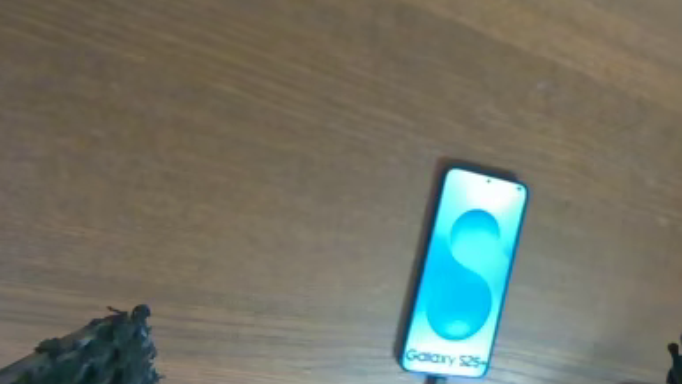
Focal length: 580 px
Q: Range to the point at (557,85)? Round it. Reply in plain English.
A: Roughly 18 inches from the viewpoint.
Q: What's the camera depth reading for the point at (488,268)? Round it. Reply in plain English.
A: It's about 17 inches away.
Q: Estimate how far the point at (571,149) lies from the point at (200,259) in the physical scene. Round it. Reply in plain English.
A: Roughly 12 inches in a straight line.
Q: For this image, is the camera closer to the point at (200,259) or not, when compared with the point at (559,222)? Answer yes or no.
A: Yes
